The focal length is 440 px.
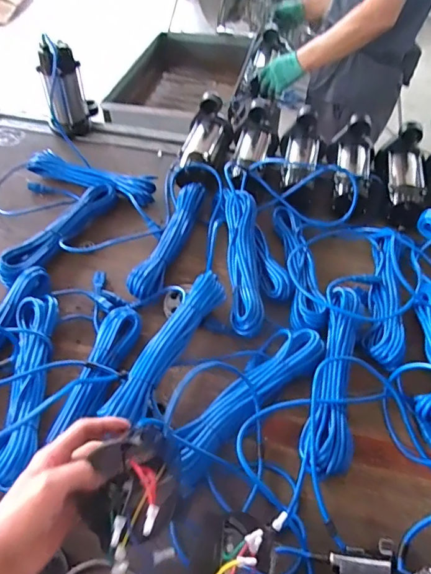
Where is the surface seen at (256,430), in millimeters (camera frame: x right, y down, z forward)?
(65, 230, 704)

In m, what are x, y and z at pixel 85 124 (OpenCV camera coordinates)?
(-0.391, -0.488, 1.325)

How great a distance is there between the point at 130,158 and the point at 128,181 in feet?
0.760

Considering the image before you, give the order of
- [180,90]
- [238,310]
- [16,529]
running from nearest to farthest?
1. [16,529]
2. [238,310]
3. [180,90]

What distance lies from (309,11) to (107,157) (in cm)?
107.7

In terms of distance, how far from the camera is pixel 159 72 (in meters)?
2.046

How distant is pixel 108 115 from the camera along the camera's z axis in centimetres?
151.7

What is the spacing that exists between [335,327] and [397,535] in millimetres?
335

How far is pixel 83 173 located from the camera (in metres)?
1.129

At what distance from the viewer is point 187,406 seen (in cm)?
75.5

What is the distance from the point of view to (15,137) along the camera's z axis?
131.4cm

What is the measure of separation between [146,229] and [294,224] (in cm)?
33.9

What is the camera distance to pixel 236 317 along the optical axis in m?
0.827

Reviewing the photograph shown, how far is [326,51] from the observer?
1.296 metres

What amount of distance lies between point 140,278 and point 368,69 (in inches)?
38.44

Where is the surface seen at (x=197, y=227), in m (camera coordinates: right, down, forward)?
(-0.042, -0.143, 1.048)

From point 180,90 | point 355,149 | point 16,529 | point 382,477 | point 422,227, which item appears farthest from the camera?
point 180,90

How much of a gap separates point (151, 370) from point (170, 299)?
0.191 m

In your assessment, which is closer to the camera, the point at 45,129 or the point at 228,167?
the point at 228,167

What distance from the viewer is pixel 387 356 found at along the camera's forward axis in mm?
786

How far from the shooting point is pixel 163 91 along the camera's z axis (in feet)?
6.699

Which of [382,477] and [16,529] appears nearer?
[16,529]

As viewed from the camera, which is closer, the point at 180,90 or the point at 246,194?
the point at 246,194
